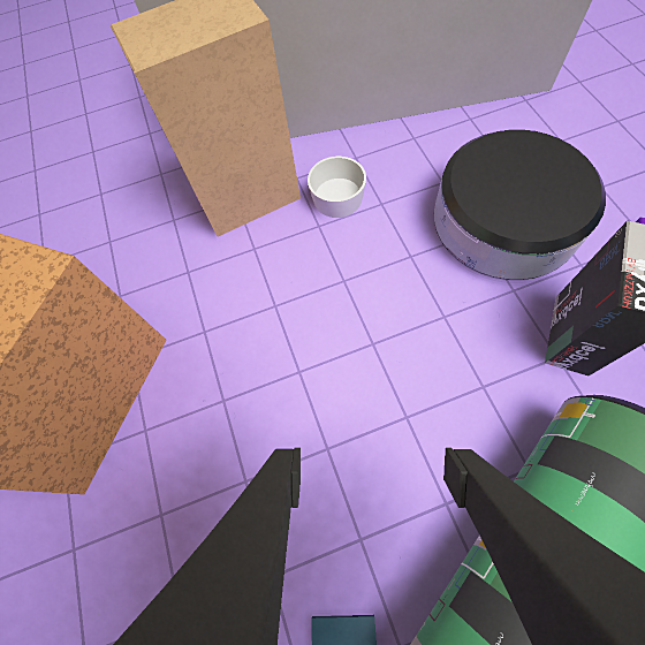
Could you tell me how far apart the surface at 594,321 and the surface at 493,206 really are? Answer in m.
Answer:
0.08
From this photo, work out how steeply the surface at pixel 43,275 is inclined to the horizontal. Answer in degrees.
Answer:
0
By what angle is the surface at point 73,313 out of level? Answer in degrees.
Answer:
90
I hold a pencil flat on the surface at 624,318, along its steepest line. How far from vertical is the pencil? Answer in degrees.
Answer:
0
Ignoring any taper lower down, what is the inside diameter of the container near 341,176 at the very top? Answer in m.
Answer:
0.03
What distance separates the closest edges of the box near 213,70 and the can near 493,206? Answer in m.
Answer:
0.09
